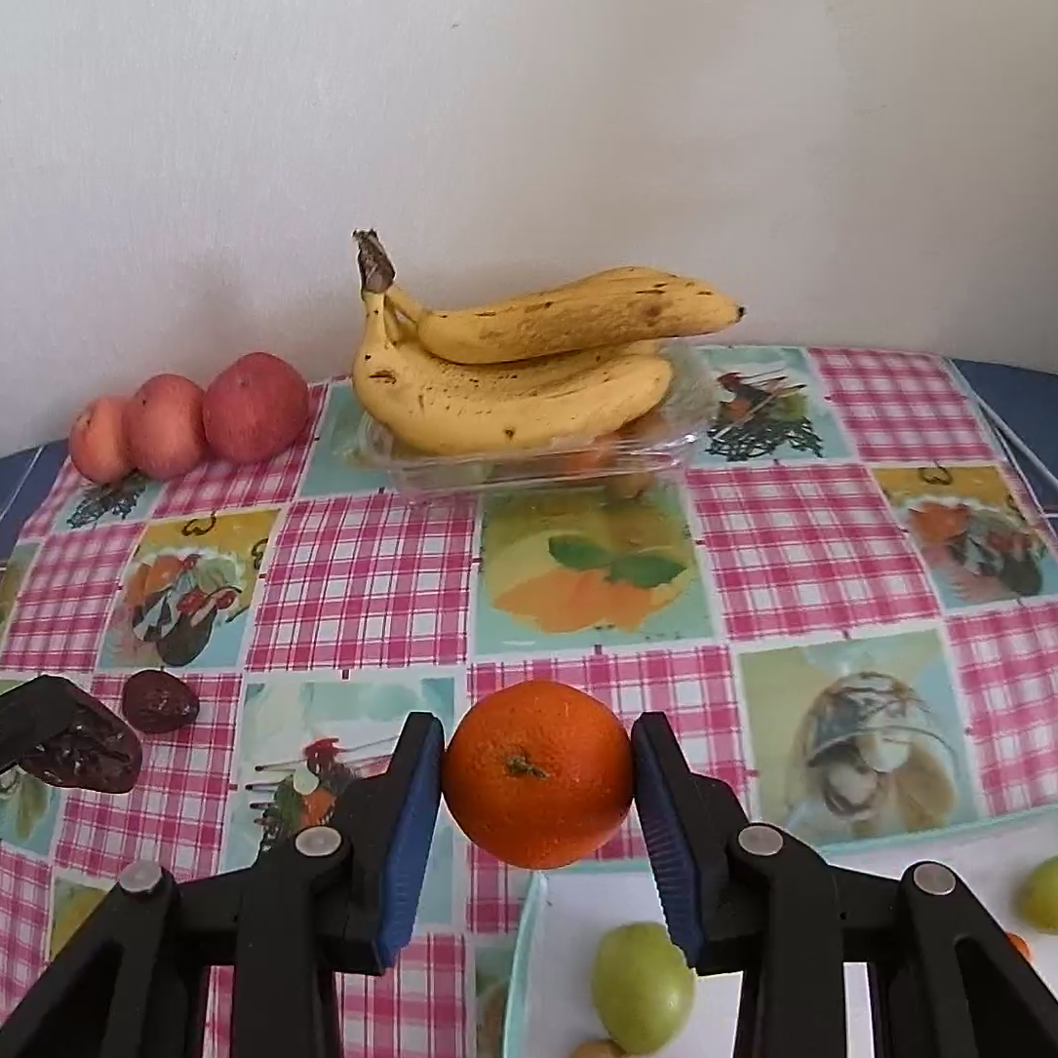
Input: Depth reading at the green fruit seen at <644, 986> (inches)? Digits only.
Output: 6.5
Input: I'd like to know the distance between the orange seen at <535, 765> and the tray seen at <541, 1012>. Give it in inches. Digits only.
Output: 6.3
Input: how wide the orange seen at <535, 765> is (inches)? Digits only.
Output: 1.5
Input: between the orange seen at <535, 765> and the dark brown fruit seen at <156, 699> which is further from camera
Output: dark brown fruit
